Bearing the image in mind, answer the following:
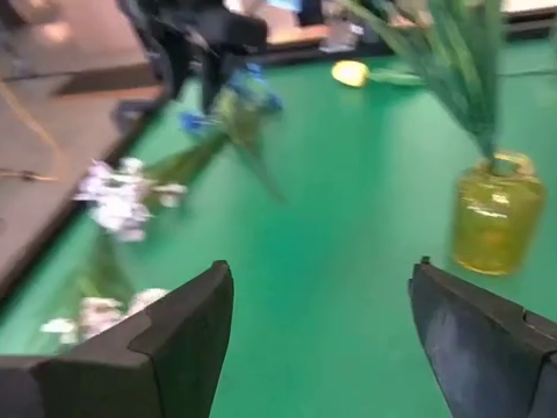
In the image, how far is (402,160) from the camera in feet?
1.430

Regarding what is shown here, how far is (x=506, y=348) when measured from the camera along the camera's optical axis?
2.52 inches

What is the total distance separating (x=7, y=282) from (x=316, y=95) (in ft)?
1.552

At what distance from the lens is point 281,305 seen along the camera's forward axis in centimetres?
33.6

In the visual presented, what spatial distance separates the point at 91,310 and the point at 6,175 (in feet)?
8.661

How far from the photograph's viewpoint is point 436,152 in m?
0.432

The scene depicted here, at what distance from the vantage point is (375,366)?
280 millimetres

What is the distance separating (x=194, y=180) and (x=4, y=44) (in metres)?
4.166

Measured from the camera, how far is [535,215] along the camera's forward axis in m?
0.262

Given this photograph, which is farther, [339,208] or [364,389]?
[339,208]

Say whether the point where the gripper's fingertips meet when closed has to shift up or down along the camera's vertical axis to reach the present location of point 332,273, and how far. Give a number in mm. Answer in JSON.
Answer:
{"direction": "down", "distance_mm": 40}

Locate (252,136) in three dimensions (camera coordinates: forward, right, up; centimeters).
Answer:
(53.3, -3.7, 10.2)

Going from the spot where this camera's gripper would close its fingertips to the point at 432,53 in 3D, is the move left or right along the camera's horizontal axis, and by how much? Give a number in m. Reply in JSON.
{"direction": "right", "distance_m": 0.075}

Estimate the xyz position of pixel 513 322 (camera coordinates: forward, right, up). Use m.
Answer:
(0.068, 0.043, -0.021)

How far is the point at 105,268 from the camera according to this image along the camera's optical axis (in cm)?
41.0

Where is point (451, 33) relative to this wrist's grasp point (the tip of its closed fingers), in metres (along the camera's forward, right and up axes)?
(0.088, 0.079, 0.114)

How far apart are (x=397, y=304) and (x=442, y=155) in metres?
0.204

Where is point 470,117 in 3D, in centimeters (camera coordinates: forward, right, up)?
(22.8, 11.9, 5.6)

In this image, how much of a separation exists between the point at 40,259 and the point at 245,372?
0.306m

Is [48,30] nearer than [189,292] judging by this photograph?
No

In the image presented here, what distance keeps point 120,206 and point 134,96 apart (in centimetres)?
275.7

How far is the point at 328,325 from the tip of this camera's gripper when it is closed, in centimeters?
21.9

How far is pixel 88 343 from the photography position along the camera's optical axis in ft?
0.206

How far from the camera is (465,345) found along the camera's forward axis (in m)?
0.076

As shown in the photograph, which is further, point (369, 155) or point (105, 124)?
point (105, 124)

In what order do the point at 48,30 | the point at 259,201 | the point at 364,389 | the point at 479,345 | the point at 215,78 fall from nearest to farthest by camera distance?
1. the point at 479,345
2. the point at 364,389
3. the point at 215,78
4. the point at 259,201
5. the point at 48,30

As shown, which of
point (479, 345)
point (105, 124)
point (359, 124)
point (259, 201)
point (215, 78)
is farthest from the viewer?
point (105, 124)
